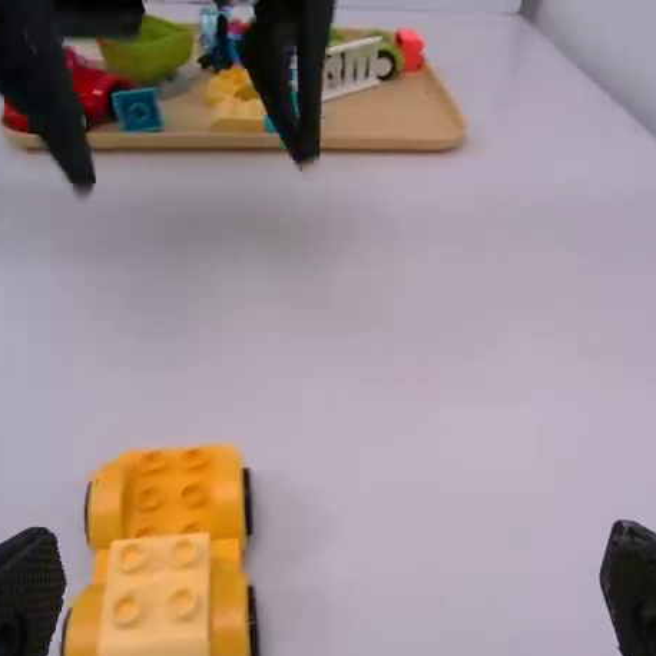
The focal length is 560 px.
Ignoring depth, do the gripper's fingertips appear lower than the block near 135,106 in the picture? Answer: Yes.
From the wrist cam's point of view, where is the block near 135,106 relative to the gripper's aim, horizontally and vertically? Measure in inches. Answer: 6.0 inches left and 2.1 inches up, then it's aligned.
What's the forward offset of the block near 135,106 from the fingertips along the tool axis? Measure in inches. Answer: Approximately 15.9 inches.
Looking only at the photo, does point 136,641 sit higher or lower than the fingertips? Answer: Point 136,641 is lower in the photo.
